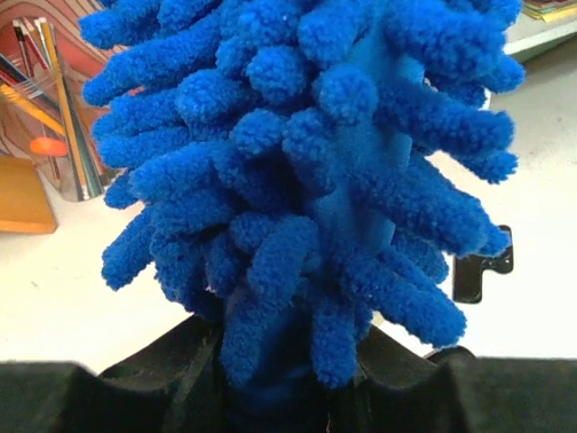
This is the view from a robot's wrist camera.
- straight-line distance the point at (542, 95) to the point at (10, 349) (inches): 23.5
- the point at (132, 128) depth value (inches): 3.6
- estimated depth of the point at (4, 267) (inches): 18.3
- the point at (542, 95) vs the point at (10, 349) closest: point at (10, 349)
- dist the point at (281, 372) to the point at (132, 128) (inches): 2.3
